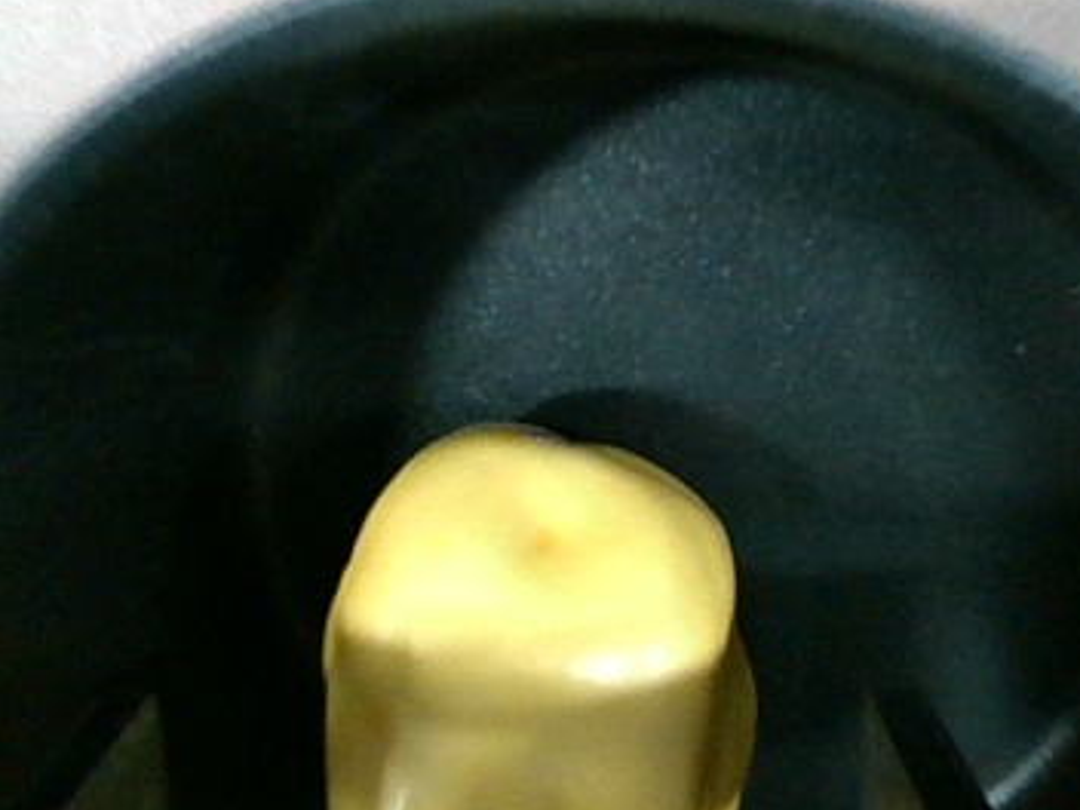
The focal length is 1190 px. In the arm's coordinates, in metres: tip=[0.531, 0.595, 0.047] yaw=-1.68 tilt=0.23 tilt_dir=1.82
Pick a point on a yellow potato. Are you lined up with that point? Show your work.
Yellow potato: at (541, 753)
Going straight down, the gripper lands at: (515, 713)
Gap right in the picture ≈ 0.008 m
Gap up in the picture ≈ 0.004 m
Picture right, in the arm's axes = (cos(yaw), sin(yaw)) = (cos(-1.68), sin(-1.68)) = (-0.109, -0.994)
Picture up, in the arm's axes = (-sin(yaw), cos(yaw)) = (0.994, -0.109)
Move = gap right × picture right + gap up × picture up = 0.008 × (-0.109, -0.994) + 0.004 × (0.994, -0.109) = (0.003, -0.008) m
New position = tip + move = (0.531, 0.595) + (0.003, -0.008) = (0.534, 0.587) m
Length of the move = √(0.003² + (-0.008)²) = 0.009 m
Lined up (within 0.02 m)? 0.009 < 0.02, so yes
